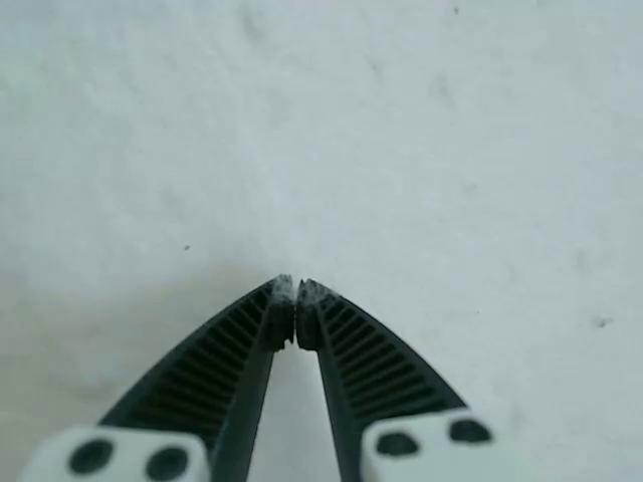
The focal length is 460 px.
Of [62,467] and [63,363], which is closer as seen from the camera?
[62,467]

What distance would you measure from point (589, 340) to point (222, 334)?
0.14 m

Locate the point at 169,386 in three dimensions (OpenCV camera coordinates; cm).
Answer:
(-3.0, 3.1, 9.3)

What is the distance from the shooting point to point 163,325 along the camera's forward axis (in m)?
0.15

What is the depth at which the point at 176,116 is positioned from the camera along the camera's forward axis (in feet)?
0.52

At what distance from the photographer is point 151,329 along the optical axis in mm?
155

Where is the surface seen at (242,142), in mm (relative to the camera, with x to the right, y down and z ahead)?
(-26, -33, 162)

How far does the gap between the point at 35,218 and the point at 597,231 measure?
0.669 feet

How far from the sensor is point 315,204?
16.4 centimetres

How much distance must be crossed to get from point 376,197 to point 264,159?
0.140 feet

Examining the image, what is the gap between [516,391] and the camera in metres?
0.17

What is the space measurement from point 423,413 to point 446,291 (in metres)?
0.09

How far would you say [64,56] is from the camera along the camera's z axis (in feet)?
0.51

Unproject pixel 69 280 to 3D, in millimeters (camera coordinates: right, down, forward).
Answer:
(-82, 15, 152)

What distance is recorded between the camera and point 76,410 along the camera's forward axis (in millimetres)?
151

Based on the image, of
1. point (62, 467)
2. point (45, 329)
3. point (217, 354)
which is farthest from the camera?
point (45, 329)

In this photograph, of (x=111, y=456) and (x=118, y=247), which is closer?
(x=111, y=456)

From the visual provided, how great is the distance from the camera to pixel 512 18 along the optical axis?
7.02 inches

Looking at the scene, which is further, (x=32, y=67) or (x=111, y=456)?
(x=32, y=67)

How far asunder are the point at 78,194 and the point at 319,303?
9.2 centimetres

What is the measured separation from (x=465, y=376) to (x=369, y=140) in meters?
0.09

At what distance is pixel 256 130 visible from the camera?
6.41 inches

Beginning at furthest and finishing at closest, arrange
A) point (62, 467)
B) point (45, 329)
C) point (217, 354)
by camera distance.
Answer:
point (45, 329) > point (217, 354) > point (62, 467)
